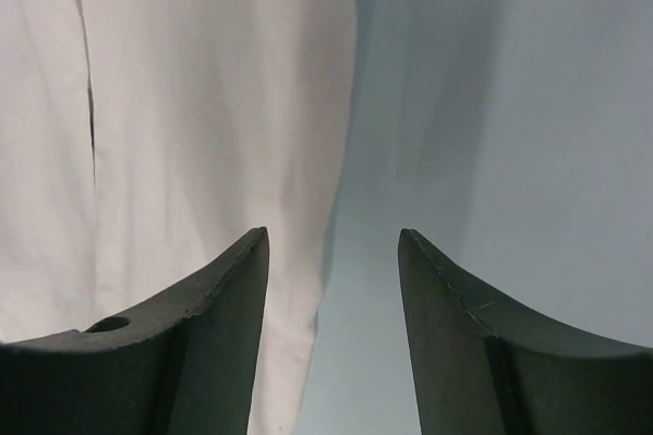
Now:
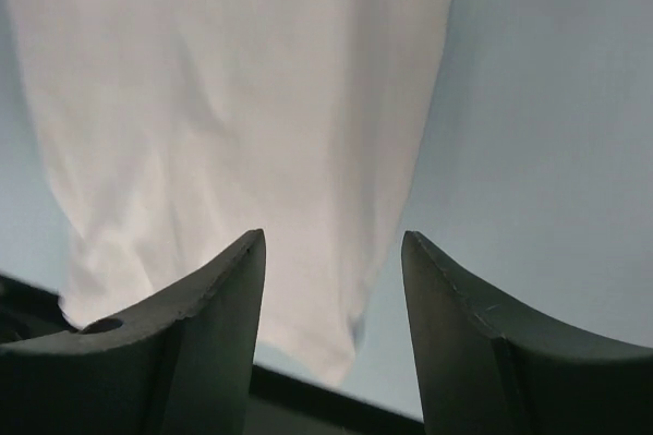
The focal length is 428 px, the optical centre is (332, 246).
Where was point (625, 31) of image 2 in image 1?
[573, 214]
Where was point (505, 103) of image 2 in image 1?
hidden
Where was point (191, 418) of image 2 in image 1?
on the gripper
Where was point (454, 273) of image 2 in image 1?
on the gripper
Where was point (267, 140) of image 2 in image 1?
hidden
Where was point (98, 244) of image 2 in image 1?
hidden
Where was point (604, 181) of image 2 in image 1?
hidden
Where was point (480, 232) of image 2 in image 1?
hidden
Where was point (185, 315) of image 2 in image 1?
on the gripper
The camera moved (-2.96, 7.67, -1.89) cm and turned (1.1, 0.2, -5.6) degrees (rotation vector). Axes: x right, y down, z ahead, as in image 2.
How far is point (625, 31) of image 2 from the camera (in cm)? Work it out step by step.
In image 1: (573, 214)
Lens distortion: small
Corrected for the turn = (573, 214) rotated by (-1.1, -0.2, 5.6) degrees = (572, 246)
Shift in y = 246 - 31 = 215 px
Pixels from centre = 246 - 246 = 0 px
Depth = (focal length * move down - pixels from centre * move ahead) / shift = (428 * 7.67 - 0 * (-1.89)) / 215 = (3282.76 - 0) / 215 = 3282.76 / 215 = 15.3 cm
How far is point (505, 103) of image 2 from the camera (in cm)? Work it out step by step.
In image 1: hidden, so can't triangulate
Depth by eye ≈ 16.9 cm
